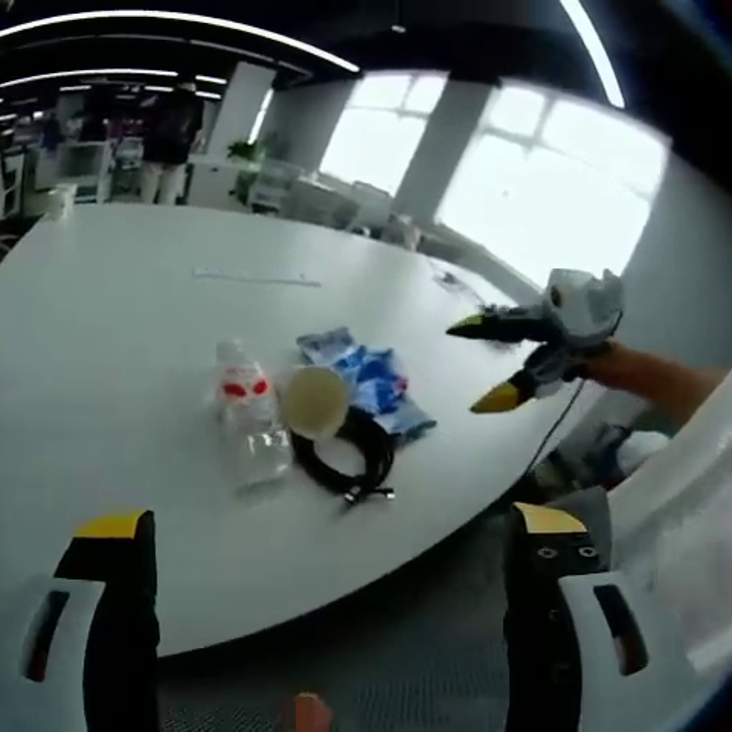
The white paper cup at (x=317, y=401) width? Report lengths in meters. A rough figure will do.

0.07 m

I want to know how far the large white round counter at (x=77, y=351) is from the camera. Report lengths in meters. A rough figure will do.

0.32 m

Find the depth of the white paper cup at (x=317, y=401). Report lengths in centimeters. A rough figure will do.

31 cm

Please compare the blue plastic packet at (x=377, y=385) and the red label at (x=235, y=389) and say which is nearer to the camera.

The red label

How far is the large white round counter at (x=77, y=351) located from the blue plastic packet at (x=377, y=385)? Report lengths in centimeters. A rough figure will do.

41 cm

